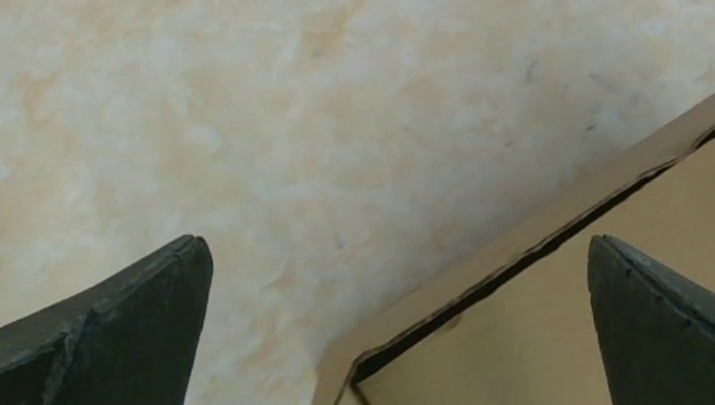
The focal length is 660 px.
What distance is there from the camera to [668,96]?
1.544 ft

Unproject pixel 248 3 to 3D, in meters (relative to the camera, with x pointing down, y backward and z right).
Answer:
(-0.142, -0.467, -0.077)

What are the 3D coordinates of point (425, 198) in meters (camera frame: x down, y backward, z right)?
(-0.003, -0.435, 0.045)

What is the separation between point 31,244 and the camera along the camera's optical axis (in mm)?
409

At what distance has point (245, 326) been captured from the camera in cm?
40.4

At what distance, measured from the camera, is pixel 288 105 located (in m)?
0.45

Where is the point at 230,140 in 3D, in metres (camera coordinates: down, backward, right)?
(-0.041, -0.437, -0.083)

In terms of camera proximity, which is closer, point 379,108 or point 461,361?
point 461,361

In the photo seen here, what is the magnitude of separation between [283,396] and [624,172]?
243 mm

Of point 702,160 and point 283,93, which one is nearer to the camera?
point 702,160

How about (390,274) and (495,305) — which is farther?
(390,274)

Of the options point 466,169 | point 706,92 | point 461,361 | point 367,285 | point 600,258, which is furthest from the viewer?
point 706,92

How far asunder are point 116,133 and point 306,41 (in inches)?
5.55

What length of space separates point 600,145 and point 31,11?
1.327 feet

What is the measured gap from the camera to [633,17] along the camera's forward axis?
19.23 inches

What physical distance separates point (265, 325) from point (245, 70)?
17.2cm

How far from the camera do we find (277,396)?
0.39m

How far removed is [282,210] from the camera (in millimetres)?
426

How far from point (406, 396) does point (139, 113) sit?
0.30m

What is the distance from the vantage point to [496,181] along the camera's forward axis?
442 mm

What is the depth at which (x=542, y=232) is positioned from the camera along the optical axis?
9.19 inches

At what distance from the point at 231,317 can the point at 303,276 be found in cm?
4.9

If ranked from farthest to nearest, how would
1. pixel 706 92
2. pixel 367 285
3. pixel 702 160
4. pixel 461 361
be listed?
1. pixel 706 92
2. pixel 367 285
3. pixel 702 160
4. pixel 461 361
